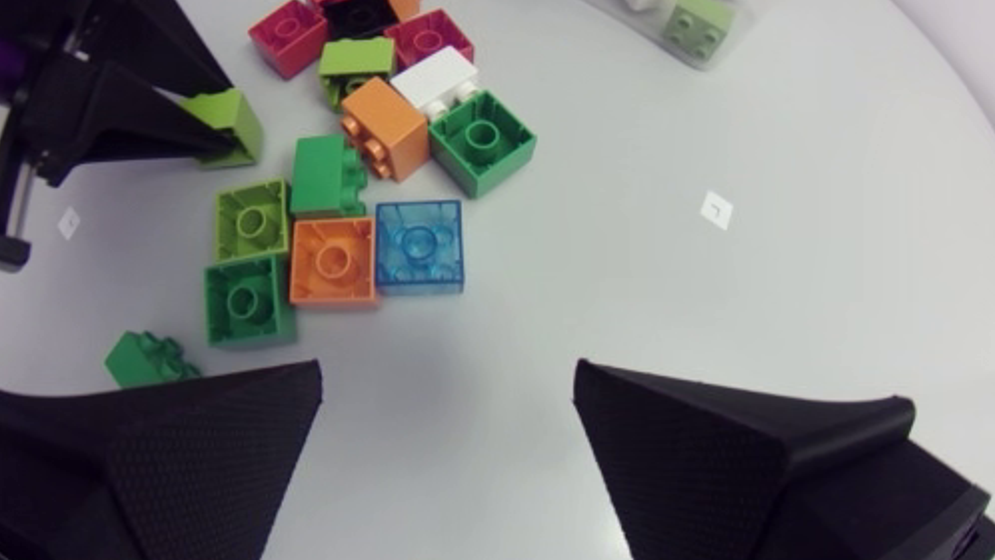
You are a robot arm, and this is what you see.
[INFO] width (the translucent blue brick at pixel (420, 227)): 31 millimetres
[INFO] the translucent blue brick at pixel (420, 227) observed depth: 166 millimetres
